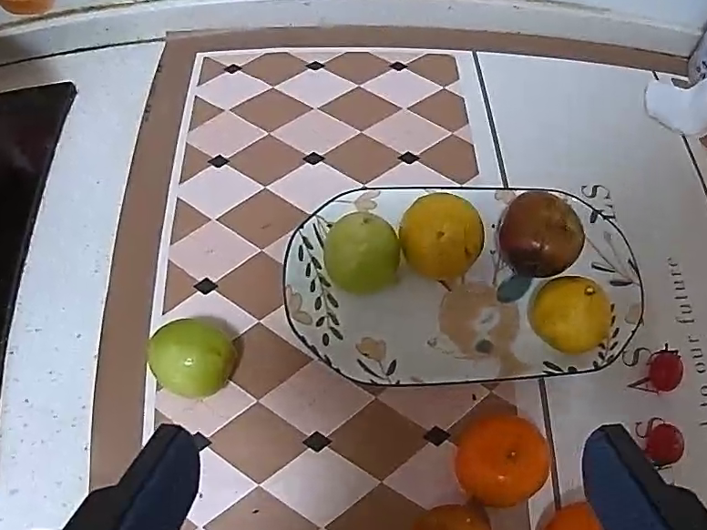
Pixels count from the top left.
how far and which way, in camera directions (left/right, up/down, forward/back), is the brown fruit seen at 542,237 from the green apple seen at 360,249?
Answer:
right by 0.129 m / up by 0.010 m / forward by 0.017 m
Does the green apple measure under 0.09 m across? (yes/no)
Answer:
yes
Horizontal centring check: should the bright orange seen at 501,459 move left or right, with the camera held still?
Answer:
left
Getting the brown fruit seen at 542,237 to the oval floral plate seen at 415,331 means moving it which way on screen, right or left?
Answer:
left
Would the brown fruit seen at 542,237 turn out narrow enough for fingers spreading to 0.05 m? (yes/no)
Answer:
no
